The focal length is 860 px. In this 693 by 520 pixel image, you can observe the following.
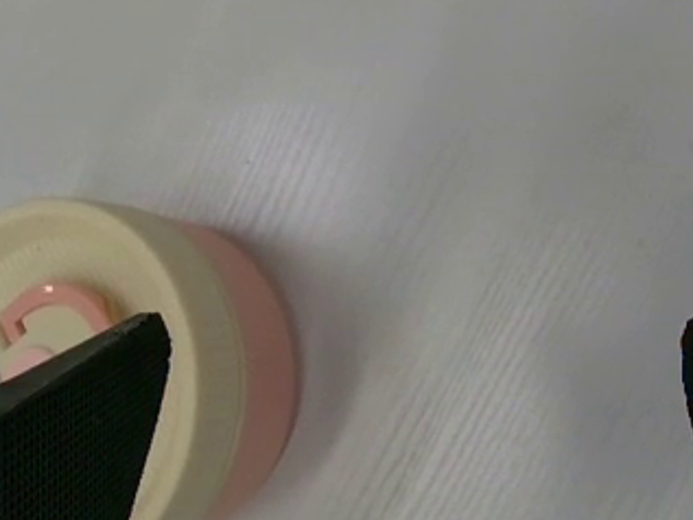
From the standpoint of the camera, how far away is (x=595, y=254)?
10.12 inches

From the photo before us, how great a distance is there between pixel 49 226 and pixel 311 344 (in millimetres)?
91

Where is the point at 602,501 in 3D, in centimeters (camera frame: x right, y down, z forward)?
(7.6, 7.2, 25.2)

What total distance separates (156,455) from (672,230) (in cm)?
16.2

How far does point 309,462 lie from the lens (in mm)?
295

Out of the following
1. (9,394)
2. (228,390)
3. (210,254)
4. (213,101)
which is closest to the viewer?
(9,394)

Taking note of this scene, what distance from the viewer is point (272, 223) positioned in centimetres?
30.8

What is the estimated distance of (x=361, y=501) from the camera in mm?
285

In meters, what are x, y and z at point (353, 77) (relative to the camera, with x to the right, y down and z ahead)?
(0.003, -0.064, 0.298)

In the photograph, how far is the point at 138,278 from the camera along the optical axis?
25.5 cm

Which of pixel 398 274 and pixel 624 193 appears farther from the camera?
pixel 398 274

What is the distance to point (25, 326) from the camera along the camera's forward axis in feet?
0.89

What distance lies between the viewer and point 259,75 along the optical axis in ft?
1.03

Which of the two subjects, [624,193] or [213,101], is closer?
[624,193]

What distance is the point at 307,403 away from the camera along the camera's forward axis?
0.30m

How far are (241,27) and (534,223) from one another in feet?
0.44

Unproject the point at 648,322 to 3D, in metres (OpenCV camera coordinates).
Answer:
(0.090, 0.019, 0.249)

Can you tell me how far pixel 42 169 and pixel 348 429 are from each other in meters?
0.17

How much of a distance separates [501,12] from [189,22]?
0.12 m

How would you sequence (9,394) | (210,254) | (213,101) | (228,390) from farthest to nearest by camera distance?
(213,101) > (210,254) > (228,390) > (9,394)

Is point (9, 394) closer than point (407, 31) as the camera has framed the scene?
Yes

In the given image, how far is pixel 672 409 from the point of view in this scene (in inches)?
9.61

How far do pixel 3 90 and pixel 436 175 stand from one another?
19.7cm
